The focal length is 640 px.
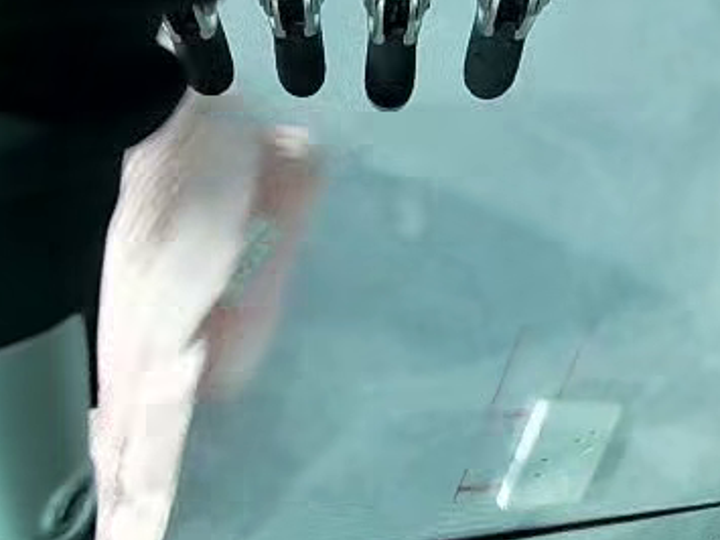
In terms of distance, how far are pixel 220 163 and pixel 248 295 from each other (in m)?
0.100

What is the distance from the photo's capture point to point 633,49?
0.354 metres

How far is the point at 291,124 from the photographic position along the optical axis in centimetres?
28.5

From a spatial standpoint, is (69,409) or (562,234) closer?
(69,409)

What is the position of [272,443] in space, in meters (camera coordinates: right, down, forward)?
(-0.049, 0.097, 0.362)

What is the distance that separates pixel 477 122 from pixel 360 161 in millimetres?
69

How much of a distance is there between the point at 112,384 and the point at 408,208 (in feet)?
0.550

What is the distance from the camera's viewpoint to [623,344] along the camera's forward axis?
464mm

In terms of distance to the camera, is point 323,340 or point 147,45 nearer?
point 147,45

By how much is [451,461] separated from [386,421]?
72 mm

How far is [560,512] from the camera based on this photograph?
0.526 metres

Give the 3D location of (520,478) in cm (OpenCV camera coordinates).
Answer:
(11.7, 15.1, 48.1)

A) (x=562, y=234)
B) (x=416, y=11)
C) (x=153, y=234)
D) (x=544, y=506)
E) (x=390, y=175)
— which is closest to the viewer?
(x=416, y=11)

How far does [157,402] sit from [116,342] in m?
0.036

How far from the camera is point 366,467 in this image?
405mm

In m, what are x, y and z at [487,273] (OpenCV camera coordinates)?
(0.075, 0.001, 0.379)

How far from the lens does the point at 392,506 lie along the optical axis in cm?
43.1

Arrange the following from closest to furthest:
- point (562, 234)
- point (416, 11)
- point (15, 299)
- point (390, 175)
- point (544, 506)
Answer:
point (15, 299)
point (416, 11)
point (390, 175)
point (562, 234)
point (544, 506)

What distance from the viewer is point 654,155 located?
396 mm

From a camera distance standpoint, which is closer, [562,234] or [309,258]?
[309,258]

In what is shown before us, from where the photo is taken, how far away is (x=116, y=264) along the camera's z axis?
22.0 cm

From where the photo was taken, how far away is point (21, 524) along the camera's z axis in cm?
7.3
